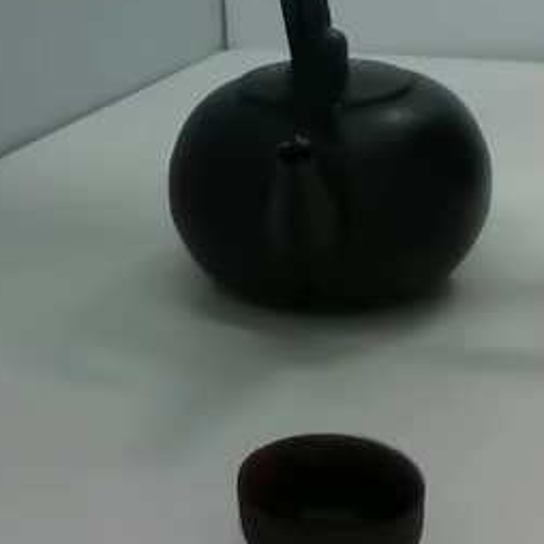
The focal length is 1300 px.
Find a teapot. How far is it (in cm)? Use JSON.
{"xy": [330, 189], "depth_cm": 48.3}
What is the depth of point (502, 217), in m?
0.627
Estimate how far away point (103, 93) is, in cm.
87.5
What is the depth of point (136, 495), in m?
0.417
